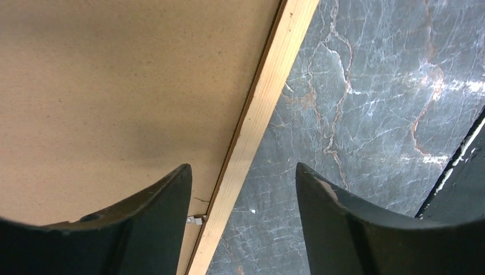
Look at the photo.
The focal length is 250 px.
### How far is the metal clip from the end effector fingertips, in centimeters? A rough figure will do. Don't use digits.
seven centimetres

